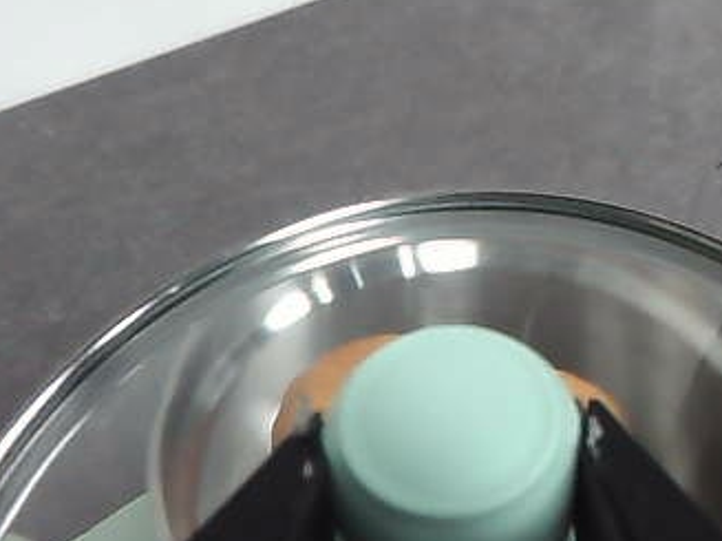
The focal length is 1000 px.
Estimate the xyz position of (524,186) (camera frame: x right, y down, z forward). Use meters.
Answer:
(0.086, -0.044, 0.521)

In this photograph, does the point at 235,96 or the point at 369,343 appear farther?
the point at 235,96

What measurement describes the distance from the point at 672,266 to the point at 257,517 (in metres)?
0.117

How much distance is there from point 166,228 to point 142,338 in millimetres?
329

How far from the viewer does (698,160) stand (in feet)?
1.754

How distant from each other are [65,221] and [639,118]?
317mm

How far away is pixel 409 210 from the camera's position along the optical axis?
0.201 m

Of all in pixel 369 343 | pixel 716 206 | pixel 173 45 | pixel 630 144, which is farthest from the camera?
pixel 173 45

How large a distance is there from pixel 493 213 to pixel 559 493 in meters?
0.099

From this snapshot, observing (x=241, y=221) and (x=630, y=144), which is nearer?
(x=241, y=221)

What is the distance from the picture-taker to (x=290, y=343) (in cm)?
19.3

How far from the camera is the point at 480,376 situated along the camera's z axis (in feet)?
0.383

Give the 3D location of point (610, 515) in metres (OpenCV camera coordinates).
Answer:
(0.023, 0.023, 0.092)

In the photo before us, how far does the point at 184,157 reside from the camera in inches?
21.64

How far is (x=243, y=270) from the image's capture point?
0.192 metres

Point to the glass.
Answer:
(323,383)

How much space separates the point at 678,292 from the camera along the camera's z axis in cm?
18.7

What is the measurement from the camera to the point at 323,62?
616mm
